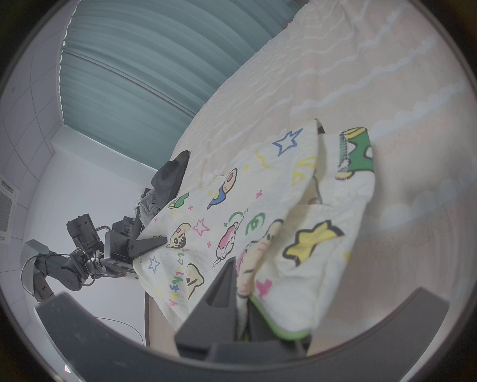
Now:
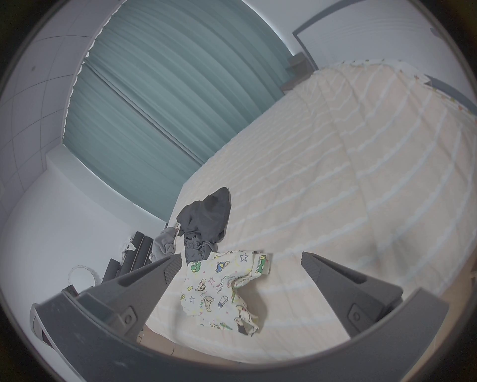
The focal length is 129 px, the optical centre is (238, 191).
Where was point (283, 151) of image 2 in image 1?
[236, 105]
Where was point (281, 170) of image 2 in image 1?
[222, 134]
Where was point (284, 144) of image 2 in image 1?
[243, 94]
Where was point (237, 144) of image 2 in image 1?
[218, 95]
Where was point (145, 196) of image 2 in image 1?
[149, 154]
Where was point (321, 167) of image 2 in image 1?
[253, 133]
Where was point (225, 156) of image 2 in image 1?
[205, 110]
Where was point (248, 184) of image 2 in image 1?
[199, 149]
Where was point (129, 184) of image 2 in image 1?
[132, 146]
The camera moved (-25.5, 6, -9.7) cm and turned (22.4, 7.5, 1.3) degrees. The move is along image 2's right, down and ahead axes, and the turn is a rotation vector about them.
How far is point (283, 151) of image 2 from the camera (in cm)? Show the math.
Same point in image 1: (236, 105)
Lens distortion: too large to triangulate
Depth by eye ≈ 52.6 cm
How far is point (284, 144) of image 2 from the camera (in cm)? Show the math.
Same point in image 1: (243, 94)
Lens distortion: too large to triangulate
Depth by eye ≈ 55.4 cm
